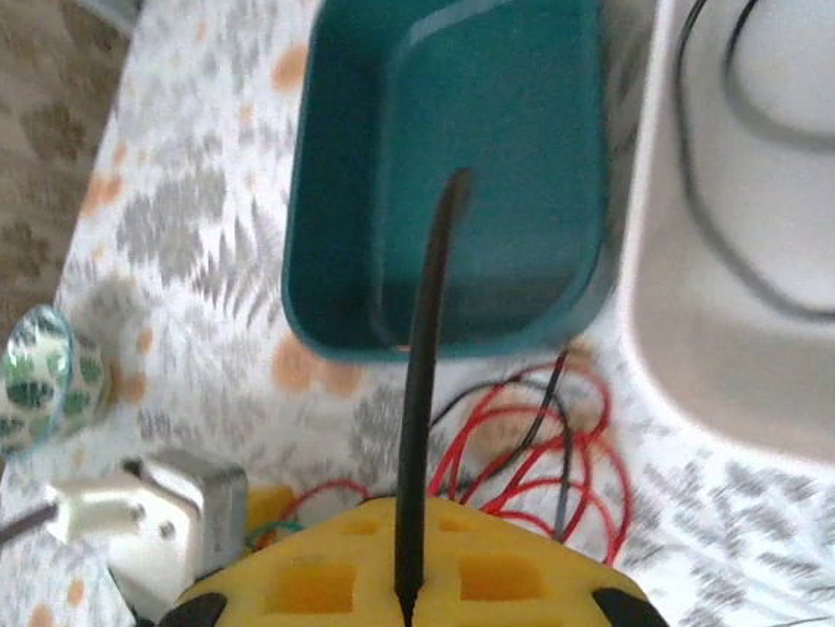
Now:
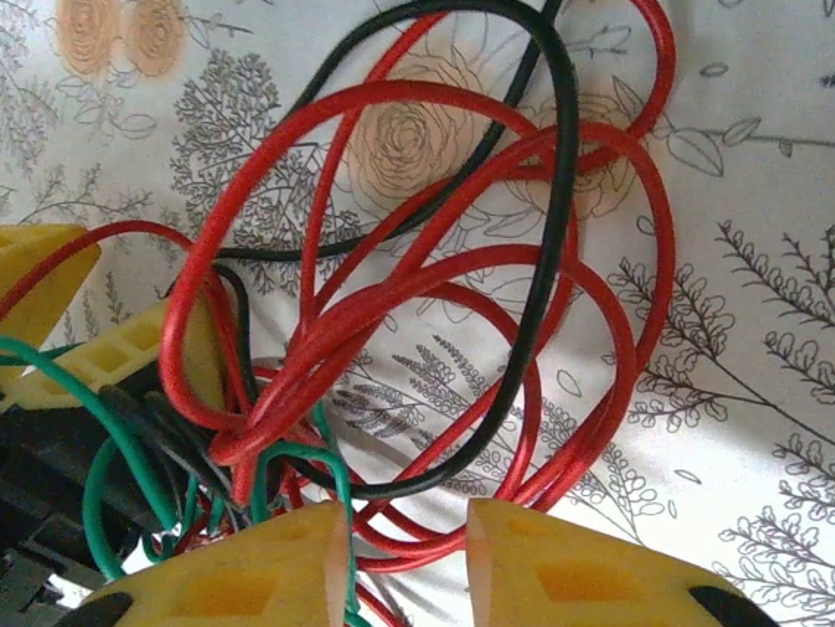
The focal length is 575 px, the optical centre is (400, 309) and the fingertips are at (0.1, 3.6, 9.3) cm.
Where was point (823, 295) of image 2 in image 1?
[692, 494]
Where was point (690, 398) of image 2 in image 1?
[651, 549]
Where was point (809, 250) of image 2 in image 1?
[682, 474]
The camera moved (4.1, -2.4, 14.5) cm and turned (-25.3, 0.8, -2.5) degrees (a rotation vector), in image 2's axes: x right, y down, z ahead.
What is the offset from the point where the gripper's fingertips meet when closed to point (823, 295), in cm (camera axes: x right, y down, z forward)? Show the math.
In image 1: (692, 494)
Lens distortion: small
With the camera's turn undone = (692, 494) rotated by (25.3, -0.8, 2.5) degrees = (667, 245)
Shift in x = 667 − 823 = -156 px
Pixels from centre = 667 − 400 = 267 px
Depth = (focal length × move right − pixels from centre × move ahead) / shift = (575 × 4.1 − 267 × 14.5) / (-156) = (2357.5 − 3871.5) / (-156) = -1514 / (-156) = 9.7 cm
Right of the camera = (x − centre x) × depth / focal length = (823 − 400) × 9.7 / 575 = 7.1 cm
Down from the camera = (y − centre y) × depth / focal length = (295 − 309) × 9.7 / 575 = -0.2 cm
Offset = (right, down, depth) − fingertips = (7.1, -0.2, 9.7) − (0.1, 3.6, 9.3) = (7.0, -3.8, 0.4) cm
Would closing now pinch that exact spot? no
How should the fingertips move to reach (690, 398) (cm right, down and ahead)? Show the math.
In image 1: (651, 549)
Lens distortion: small
With the camera's turn undone = (651, 549) rotated by (25.3, -0.8, 2.5) degrees = (618, 291)
Shift in y = 291 − 398 = -107 px
Pixels from centre = 291 − 309 = -18 px
Depth = (focal length × move down − pixels from centre × move ahead) / shift = (575 × (-2.4) − (-18) × 14.5) / (-107) = (-1380 − (-261)) / (-107) = -1119 / (-107) = 10.5 cm
Right of the camera = (x − centre x) × depth / focal length = (690 − 400) × 10.5 / 575 = 5.3 cm
Down from the camera = (y − centre y) × depth / focal length = (398 − 309) × 10.5 / 575 = 1.6 cm
Offset = (right, down, depth) − fingertips = (5.3, 1.6, 10.5) − (0.1, 3.6, 9.3) = (5.2, -2.0, 1.2) cm
Would closing now pinch that exact spot? no
